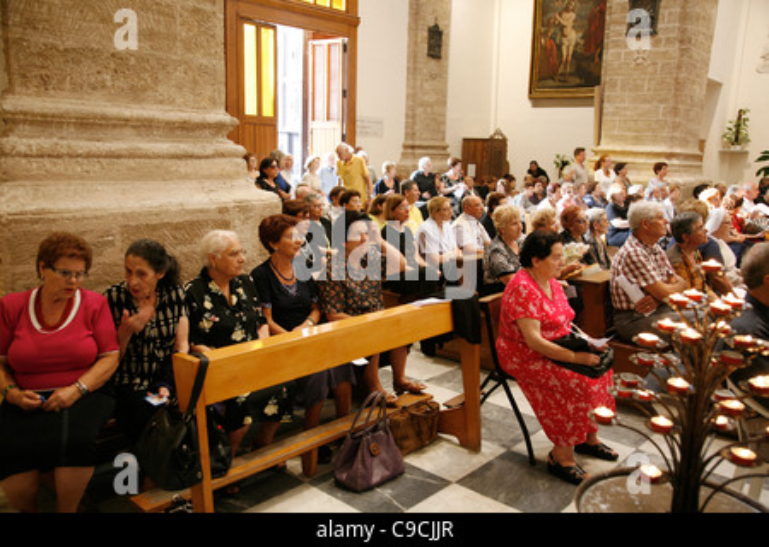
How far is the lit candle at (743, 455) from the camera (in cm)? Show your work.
Edges: (728, 454), (757, 458)
Physical size ≈ 9.1 cm
Size in pixels = √((757 - 728)² + (458 - 454)²) = 29 px
Focal length ≈ 630 px
Depth = focal length · physical size / size in pixels = 630 · 9.1 / 29 = 197.7 cm
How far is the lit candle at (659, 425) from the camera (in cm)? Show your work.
Edges: (649, 425), (673, 425)
Physical size ≈ 7.7 cm
Size in pixels = 673 - 649 = 24 px
Depth = focal length · physical size / size in pixels = 630 · 7.7 / 24 = 202.1 cm
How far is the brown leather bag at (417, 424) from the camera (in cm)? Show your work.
Edges: (390, 428), (439, 412)
Physical size ≈ 28.6 cm
Size in pixels = √((439 - 390)² + (428 - 412)²) = 52 px
Depth = focal length · physical size / size in pixels = 630 · 28.6 / 52 = 346.5 cm
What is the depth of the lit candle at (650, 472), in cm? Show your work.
Edges: (640, 473), (663, 473)
Physical size ≈ 7.4 cm
Size in pixels = 663 - 640 = 23 px
Depth = focal length · physical size / size in pixels = 630 · 7.4 / 23 = 202.7 cm
